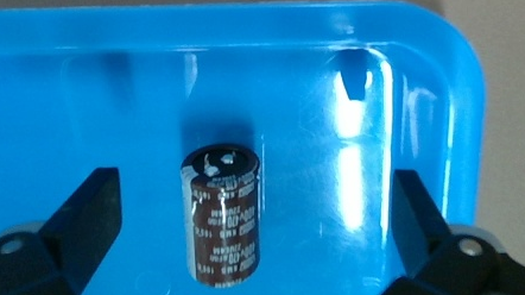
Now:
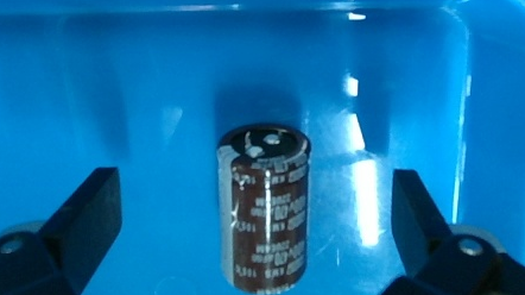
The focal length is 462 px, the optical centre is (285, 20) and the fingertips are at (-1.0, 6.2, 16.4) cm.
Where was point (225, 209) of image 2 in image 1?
[188, 219]
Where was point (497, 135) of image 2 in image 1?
[412, 153]
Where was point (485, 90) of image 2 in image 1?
[403, 118]
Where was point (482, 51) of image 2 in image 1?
[402, 86]
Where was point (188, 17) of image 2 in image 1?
[168, 58]
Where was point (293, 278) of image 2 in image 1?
[247, 273]
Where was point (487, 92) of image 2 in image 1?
[405, 119]
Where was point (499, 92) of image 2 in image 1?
[413, 120]
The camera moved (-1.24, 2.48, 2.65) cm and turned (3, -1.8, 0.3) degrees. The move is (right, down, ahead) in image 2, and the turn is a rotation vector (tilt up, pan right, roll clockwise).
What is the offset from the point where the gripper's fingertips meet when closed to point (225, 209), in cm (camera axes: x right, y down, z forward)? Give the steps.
Match in image 1: (188, 219)
Lens distortion: small
Without the rotation = (188, 219) rotated by (-3, 1.8, -0.3) degrees = (202, 248)
Shift in y = 248 − 209 = 39 px
Pixels from centre = 248 − 20 = 228 px
Depth = (focal length × move down − pixels from centre × move ahead) ÷ shift = (462 × 2.48 − 228 × 2.65) ÷ 39 = (1145.76 − 604.2) ÷ 39 = 541.56 ÷ 39 = 13.9 cm
Right of the camera = (x − centre x) × depth ÷ focal length = (225 − 285) × 13.9 ÷ 462 = -1.8 cm
Down from the camera = (y − centre y) × depth ÷ focal length = (209 − 20) × 13.9 ÷ 462 = 5.7 cm
From the fingertips = (right, down, depth) − fingertips = (-1.8, 5.7, 13.9) − (-1.0, 6.2, 16.4) = (-0.8, -0.5, -2.5) cm
Would the fingertips close on that exact spot? yes
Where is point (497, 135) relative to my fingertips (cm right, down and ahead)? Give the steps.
Match in image 1: (412, 153)
Lens distortion: small
Without the rotation = (412, 153) rotated by (-3, 1.8, -0.3) degrees = (431, 180)
Shift in x = 431 − 497 = -66 px
Pixels from centre = 431 − 285 = 146 px
Depth = (focal length × move right − pixels from centre × move ahead) ÷ shift = (462 × (-1.24) − 146 × 2.65) ÷ (-66) = (-572.88 − 386.9) ÷ (-66) = -959.78 ÷ (-66) = 14.5 cm
Right of the camera = (x − centre x) × depth ÷ focal length = (497 − 285) × 14.5 ÷ 462 = 6.7 cm
Down from the camera = (y − centre y) × depth ÷ focal length = (135 − 20) × 14.5 ÷ 462 = 3.6 cm
From the fingertips = (right, down, depth) − fingertips = (6.7, 3.6, 14.5) − (-1.0, 6.2, 16.4) = (7.7, -2.6, -1.9) cm
Would the fingertips close on that exact spot? no
